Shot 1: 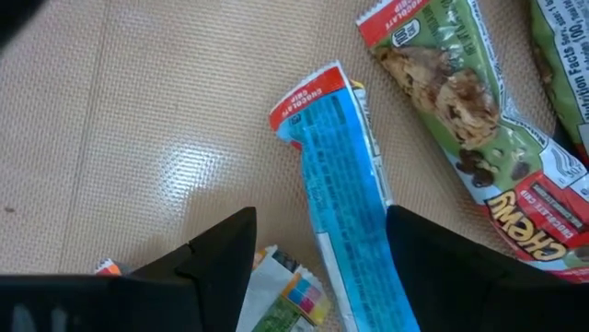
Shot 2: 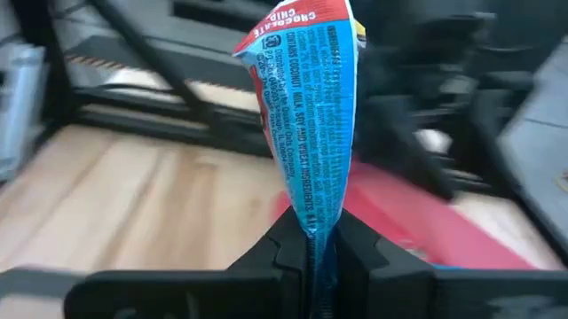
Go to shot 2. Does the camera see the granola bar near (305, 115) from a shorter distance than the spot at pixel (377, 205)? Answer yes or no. yes
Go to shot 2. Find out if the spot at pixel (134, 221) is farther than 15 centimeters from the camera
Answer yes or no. yes
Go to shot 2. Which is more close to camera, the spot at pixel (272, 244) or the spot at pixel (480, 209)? The spot at pixel (272, 244) is closer to the camera.
